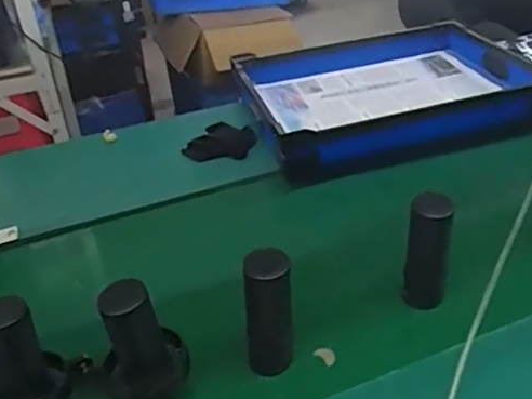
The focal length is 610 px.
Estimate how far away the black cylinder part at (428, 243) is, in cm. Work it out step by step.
Edges: (433, 191), (421, 309)
True size ≈ 16.1 cm
Apparent size = √((433 - 421)² + (309 - 191)²) = 119 px
Distance = focal length · true size / apparent size = 610 · 16.1 / 119 = 82.5 cm
